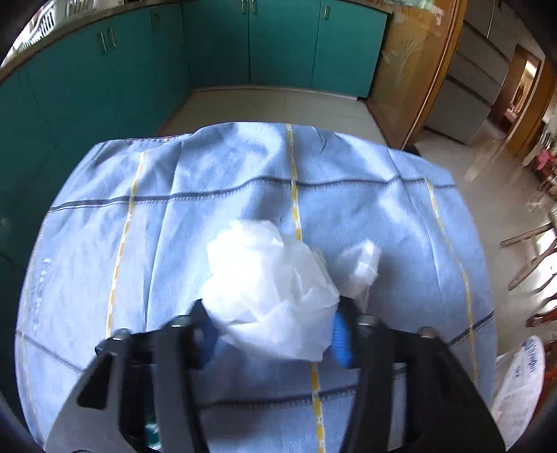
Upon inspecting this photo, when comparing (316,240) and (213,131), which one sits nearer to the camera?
(316,240)

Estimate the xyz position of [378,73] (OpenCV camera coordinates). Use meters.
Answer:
(0.696, -1.033, 1.051)

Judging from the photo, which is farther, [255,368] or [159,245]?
[159,245]

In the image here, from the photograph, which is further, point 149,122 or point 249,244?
point 149,122

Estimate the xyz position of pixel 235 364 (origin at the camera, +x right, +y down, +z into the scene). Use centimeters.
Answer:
(-2.5, 8.5, 11.1)

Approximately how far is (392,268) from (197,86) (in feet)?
5.380

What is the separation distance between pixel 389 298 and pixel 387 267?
0.99 inches

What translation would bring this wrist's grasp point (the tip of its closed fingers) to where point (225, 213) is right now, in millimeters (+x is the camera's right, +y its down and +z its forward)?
(-40, -46, 32)

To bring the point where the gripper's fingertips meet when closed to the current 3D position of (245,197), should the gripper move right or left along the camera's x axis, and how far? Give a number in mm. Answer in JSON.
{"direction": "left", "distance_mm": 24}

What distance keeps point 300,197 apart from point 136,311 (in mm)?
157

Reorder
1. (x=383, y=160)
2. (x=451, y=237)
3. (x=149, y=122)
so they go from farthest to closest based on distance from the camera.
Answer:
(x=149, y=122)
(x=383, y=160)
(x=451, y=237)

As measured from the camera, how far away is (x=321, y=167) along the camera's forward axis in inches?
7.59

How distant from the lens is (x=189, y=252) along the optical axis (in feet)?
0.486

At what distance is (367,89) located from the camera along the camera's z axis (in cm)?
120.9

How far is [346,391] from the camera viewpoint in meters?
0.102

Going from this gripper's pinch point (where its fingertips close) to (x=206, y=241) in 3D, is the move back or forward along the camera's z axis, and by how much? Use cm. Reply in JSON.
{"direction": "forward", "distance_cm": 2.2}

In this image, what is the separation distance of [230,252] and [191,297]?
67 millimetres

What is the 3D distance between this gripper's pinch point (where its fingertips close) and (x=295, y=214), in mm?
60

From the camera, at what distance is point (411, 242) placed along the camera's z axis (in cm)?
15.8

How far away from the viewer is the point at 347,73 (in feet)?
3.681

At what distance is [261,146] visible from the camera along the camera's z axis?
0.191 meters

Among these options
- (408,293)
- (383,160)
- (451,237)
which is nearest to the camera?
(408,293)

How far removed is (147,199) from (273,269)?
15.2cm

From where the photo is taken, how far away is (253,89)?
4.226ft

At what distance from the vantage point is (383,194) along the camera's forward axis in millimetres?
182

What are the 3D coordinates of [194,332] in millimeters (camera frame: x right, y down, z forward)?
(-32, 42, 73)

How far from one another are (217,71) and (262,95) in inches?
14.53
